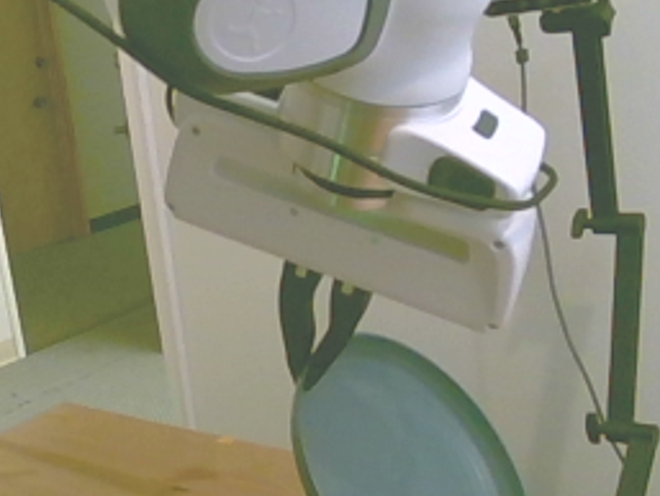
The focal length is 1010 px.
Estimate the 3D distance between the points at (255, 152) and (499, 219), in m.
0.13
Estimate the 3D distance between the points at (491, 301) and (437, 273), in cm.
3.0
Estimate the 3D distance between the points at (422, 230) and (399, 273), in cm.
3.0
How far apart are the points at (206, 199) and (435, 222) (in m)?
0.13
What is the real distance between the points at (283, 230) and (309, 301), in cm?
5.3
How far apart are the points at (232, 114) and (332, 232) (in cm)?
8.1
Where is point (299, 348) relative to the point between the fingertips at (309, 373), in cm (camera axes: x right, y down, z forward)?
-0.8, -1.7, -2.4
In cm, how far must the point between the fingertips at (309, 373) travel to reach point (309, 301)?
6.7
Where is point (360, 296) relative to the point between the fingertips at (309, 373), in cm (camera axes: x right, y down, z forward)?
2.2, -4.8, -6.8
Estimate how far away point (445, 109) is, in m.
0.46
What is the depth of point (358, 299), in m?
0.56
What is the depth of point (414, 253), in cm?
51.4
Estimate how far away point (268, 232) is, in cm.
54.8
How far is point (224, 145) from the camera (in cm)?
52.7
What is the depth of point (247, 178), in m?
0.54
